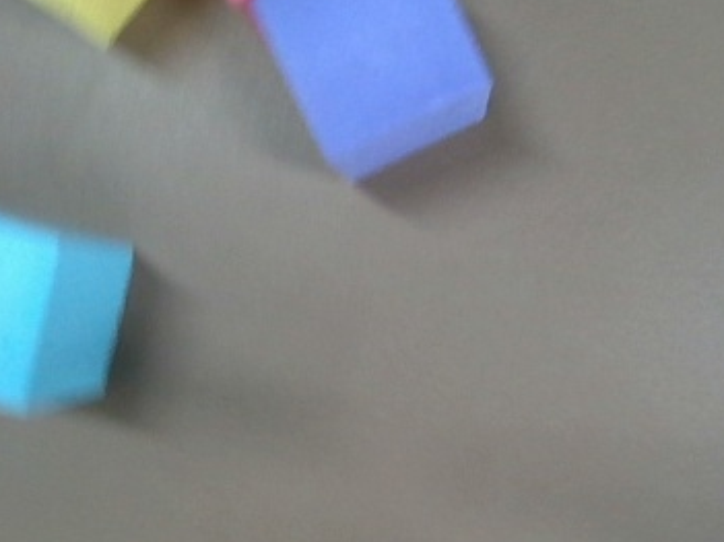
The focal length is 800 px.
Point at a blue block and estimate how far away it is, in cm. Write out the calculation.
Pixel: (376, 46)
Opposite edges: (293, 91), (461, 10)
Span in the image = √((461 - 293)² + (91 - 10)²) = 187 px
Actual span ≈ 6.0 cm
Depth = focal length × actual span / span in the image = 800 × 6.0 / 187 = 25.7 cm
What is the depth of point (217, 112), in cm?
31.8
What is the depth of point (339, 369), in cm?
32.6
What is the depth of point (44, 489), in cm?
32.7
